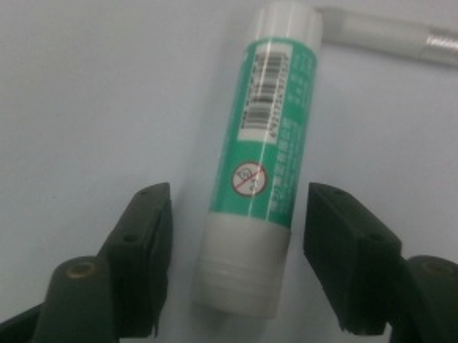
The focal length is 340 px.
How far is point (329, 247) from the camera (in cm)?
8.2
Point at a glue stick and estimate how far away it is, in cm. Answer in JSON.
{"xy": [236, 283], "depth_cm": 9.0}
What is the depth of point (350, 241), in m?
0.072
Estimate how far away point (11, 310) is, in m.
0.110
